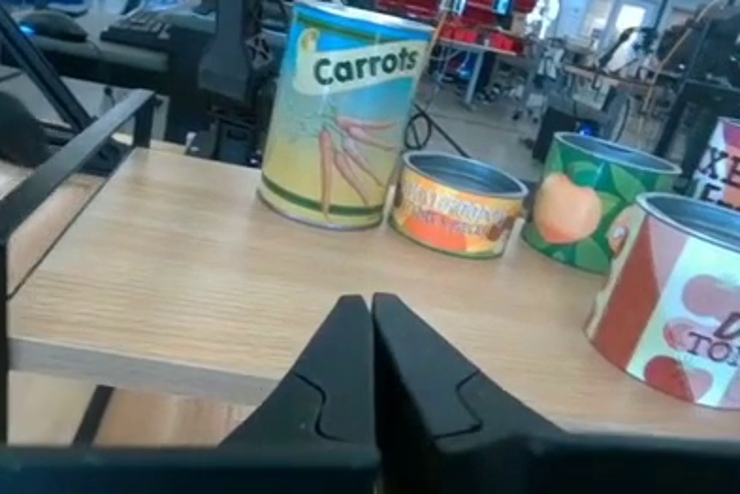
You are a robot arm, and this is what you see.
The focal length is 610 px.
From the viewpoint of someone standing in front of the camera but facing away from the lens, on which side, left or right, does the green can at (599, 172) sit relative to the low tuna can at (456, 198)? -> Right.
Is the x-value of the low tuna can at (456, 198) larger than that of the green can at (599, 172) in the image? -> No.
